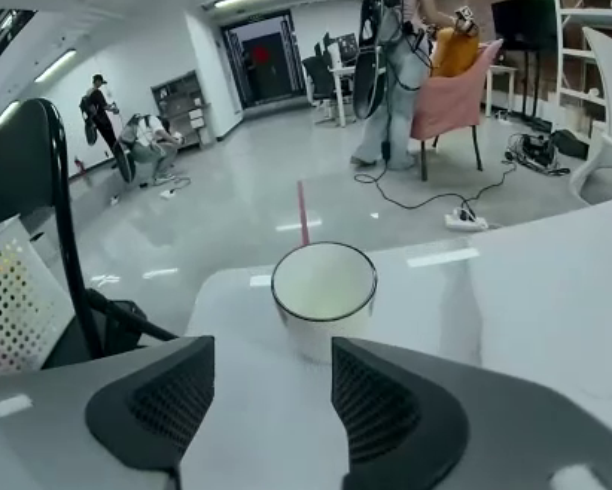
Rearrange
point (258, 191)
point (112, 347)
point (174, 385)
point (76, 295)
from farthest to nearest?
point (258, 191) > point (112, 347) > point (76, 295) > point (174, 385)

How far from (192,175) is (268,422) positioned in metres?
2.603

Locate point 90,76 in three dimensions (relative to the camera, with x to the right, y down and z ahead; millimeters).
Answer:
(-3821, -3053, 2302)

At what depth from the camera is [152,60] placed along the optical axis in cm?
250.6

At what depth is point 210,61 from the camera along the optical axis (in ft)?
10.674

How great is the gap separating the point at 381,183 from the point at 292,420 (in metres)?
1.419

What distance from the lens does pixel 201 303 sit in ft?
0.885

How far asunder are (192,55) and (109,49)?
1.623 m

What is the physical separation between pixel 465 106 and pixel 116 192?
3514 mm

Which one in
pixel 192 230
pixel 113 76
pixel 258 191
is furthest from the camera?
pixel 113 76

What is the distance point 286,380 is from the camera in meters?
0.190

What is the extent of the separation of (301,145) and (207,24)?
12.937ft

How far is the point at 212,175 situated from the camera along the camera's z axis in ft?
6.972

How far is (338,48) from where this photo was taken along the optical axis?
2.241m

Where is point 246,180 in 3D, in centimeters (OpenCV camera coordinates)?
(-49.9, -54.4, 181.3)

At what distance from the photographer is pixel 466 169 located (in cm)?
140.0

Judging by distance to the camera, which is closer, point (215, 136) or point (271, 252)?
point (271, 252)

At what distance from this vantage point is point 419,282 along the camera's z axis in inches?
10.14

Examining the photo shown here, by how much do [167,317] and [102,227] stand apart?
1.677 meters

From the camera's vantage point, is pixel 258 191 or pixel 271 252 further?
pixel 258 191

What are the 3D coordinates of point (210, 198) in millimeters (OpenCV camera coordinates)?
(-750, -363, 1650)

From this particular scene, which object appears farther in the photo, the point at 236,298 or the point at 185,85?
the point at 185,85

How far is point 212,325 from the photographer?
241 mm
